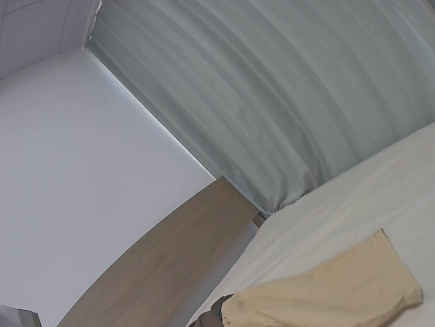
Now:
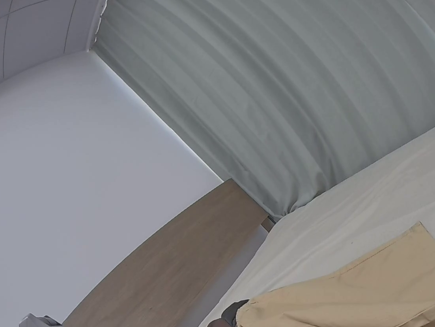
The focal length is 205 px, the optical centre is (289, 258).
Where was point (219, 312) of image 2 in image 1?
[208, 306]
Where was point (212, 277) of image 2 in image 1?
[204, 272]
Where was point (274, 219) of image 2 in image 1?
[264, 215]
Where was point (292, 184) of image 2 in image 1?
[281, 183]
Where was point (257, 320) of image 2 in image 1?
[237, 313]
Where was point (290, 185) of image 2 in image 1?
[279, 184]
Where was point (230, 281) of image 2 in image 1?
[219, 277]
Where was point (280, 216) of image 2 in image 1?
[270, 213]
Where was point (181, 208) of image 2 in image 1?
[174, 205]
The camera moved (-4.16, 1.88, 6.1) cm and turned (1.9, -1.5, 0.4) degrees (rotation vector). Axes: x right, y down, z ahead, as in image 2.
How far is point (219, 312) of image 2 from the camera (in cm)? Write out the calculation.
Same point in image 1: (208, 306)
Lens distortion: too large to triangulate
Depth by eye ~ 81.0 cm
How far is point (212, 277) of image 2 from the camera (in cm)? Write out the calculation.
Same point in image 1: (204, 272)
Lens distortion: small
Corrected for the turn = (204, 272) rotated by (-1.9, 1.5, -0.4) degrees = (210, 279)
Parallax in x = 210 - 212 = -2 px, too small to triangulate
Depth by eye ~ 106.6 cm
